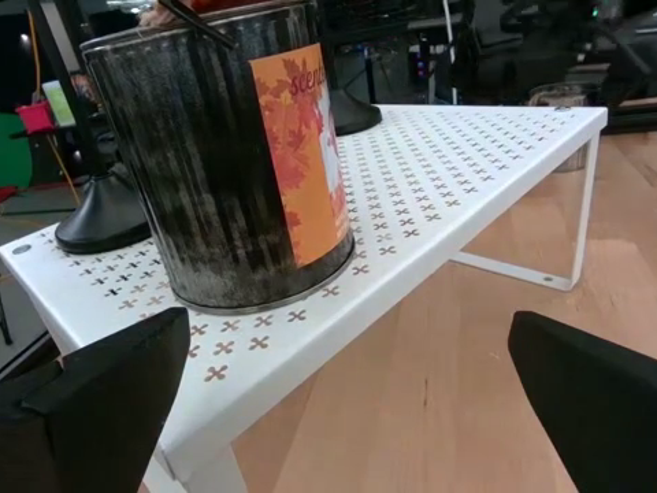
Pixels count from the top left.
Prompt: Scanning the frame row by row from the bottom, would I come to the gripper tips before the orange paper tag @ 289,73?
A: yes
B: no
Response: A: yes

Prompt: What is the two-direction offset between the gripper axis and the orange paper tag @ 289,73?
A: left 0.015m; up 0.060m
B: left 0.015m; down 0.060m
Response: A: left 0.015m; up 0.060m

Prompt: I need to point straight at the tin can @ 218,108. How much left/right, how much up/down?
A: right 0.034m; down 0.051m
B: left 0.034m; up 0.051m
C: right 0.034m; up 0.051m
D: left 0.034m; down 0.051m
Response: B: left 0.034m; up 0.051m

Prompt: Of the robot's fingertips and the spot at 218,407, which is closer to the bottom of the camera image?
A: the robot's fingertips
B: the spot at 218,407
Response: B: the spot at 218,407

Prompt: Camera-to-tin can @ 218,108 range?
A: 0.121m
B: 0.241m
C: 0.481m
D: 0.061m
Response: A: 0.121m

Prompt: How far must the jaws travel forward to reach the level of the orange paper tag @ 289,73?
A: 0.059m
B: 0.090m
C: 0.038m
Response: C: 0.038m

